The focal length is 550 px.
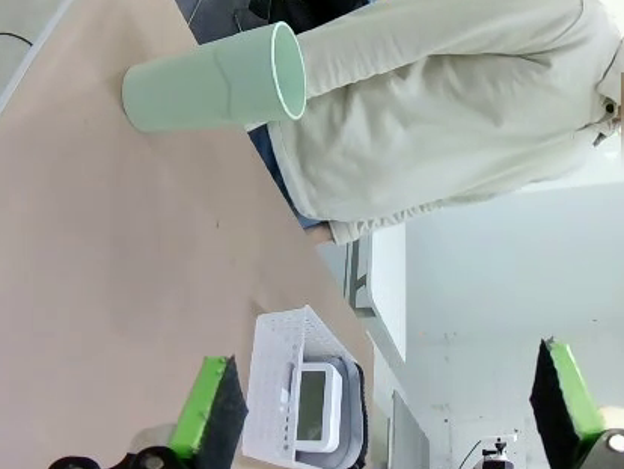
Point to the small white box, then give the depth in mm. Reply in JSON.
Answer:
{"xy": [314, 401], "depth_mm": 802}

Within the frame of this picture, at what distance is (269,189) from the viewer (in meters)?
0.82

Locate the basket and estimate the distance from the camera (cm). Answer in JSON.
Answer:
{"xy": [269, 404], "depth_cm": 67.8}

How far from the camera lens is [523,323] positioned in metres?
3.64

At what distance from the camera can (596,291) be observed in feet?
10.49

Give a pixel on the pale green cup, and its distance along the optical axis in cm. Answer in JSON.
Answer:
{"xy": [219, 86], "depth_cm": 44.4}

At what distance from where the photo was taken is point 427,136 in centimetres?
87.6

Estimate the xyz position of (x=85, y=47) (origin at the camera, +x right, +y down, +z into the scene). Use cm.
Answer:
(-20.0, -15.9, 42.9)

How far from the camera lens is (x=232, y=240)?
0.69 m

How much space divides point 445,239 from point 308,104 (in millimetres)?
2309

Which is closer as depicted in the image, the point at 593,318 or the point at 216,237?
the point at 216,237

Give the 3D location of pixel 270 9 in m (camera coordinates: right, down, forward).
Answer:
(-0.196, -1.002, 2.306)

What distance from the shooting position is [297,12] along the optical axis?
215.7 cm

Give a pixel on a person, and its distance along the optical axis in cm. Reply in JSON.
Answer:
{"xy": [452, 103], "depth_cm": 84.2}

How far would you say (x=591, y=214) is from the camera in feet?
8.76

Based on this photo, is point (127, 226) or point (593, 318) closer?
point (127, 226)

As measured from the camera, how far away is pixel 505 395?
3535mm

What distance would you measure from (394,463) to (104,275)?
187.4cm

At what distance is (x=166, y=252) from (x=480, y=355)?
11.653 ft

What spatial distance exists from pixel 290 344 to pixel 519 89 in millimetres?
525

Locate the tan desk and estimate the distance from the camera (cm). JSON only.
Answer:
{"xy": [47, 279], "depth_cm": 38.4}

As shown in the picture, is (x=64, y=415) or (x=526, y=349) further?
(x=526, y=349)
